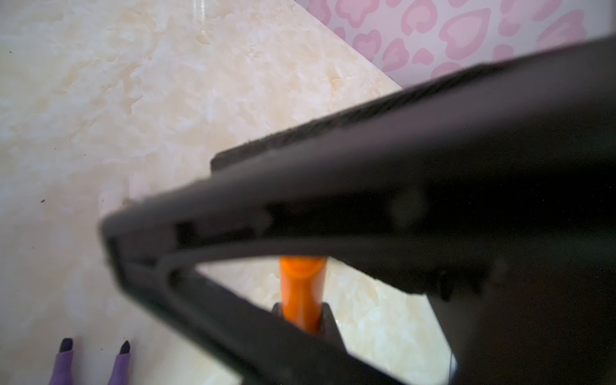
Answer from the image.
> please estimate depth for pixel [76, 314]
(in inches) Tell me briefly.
Roughly 6.0 inches from the viewpoint.
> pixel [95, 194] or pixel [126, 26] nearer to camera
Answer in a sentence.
Pixel [95, 194] is nearer.
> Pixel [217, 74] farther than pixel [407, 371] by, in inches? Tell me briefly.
by 2.8 inches
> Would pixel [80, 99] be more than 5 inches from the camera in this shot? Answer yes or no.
Yes
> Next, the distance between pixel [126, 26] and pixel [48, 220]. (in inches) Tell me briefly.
Looks like 9.3 inches.
